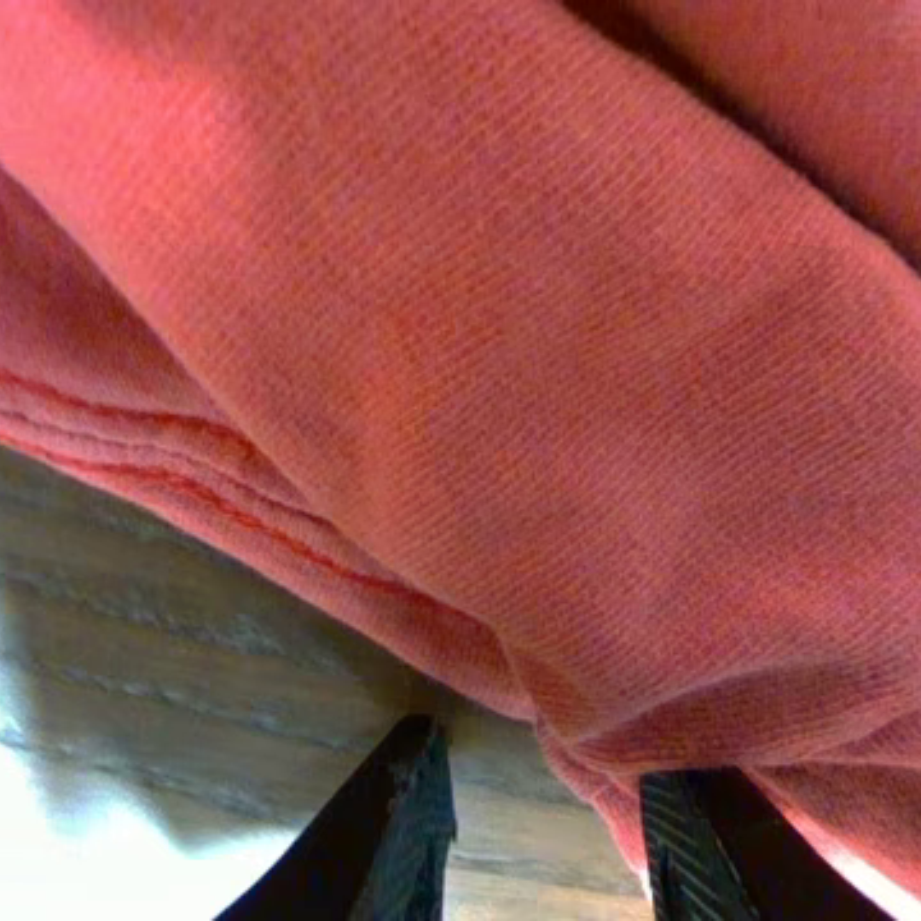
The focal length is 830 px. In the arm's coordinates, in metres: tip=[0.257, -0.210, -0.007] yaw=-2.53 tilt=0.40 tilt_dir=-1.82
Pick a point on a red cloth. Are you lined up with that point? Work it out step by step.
Red cloth: at (472, 290)
Where the gripper would land: (526, 740)
Offset right in the image ~ -0.013 m
Offset up in the image ~ 0.052 m
Image right, in the arm's axes = (cos(yaw), sin(yaw)) = (cos(-2.53), sin(-2.53)) = (-0.819, -0.574)
Image up, in the arm's axes = (-sin(yaw), cos(yaw)) = (0.574, -0.819)
Move = offset right * image right + offset up * image up = -0.013 * (-0.819, -0.574) + 0.052 * (0.574, -0.819) = (0.040, -0.035) m
New position = tip + move = (0.257, -0.210) + (0.040, -0.035) = (0.297, -0.245) m
Length of the move = sqrt(0.040**2 + (-0.035)**2) = 0.053 m
Lined up (within 0.02 m)? 0.053 >= 0.02, so no
